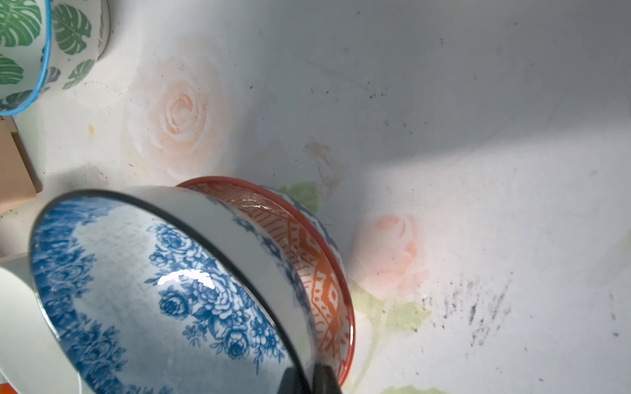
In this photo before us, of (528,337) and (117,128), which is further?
(117,128)

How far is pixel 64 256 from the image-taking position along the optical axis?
0.110m

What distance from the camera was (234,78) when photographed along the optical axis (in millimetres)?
175

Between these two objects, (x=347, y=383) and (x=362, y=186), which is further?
(x=347, y=383)

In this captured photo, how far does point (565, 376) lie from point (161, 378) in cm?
20.2

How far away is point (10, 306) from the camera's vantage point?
0.701 ft

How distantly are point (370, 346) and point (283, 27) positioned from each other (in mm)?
183

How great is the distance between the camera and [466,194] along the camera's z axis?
149mm

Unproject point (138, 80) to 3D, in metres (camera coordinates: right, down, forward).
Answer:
(-0.123, -0.075, 0.198)

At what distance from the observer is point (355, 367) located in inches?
7.40

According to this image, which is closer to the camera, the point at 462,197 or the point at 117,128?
the point at 462,197

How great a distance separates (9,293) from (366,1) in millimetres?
313

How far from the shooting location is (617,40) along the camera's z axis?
123mm

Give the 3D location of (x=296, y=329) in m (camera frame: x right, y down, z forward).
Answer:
(-0.005, 0.034, 0.078)

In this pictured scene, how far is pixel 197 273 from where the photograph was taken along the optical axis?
13.7 centimetres

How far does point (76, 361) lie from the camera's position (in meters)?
0.118

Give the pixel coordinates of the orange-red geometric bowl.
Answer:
(313, 268)

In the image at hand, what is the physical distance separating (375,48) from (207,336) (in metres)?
0.156

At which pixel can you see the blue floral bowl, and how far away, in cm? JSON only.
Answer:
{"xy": [170, 316], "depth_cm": 13.5}
